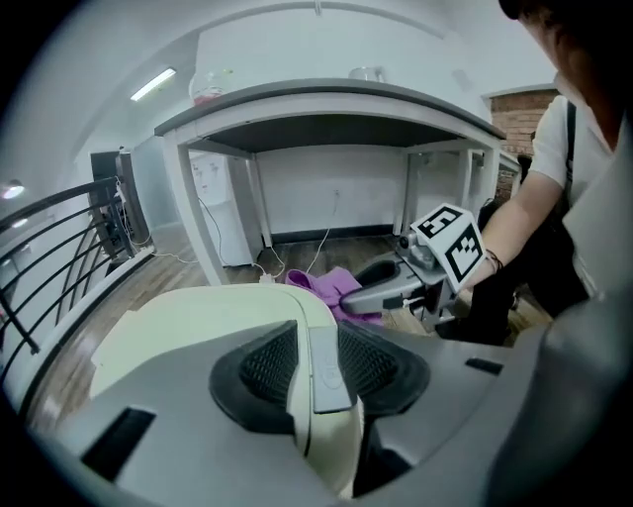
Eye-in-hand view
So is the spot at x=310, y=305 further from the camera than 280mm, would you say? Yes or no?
no

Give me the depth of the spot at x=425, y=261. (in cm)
The depth is 15.7cm.

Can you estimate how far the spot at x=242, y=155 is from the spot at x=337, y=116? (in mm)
Approximately 651mm.

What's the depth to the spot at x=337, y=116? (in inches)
Around 14.0in.

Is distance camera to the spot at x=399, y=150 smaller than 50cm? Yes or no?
no

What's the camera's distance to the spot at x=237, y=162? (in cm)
That's 78.4cm.

